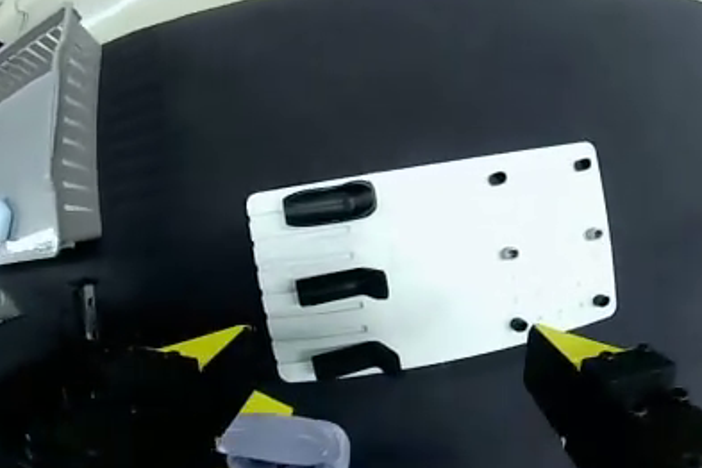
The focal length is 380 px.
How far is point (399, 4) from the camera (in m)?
0.31
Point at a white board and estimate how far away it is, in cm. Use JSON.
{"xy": [443, 229], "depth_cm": 28.9}
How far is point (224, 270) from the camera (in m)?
0.28
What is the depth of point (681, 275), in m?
0.30
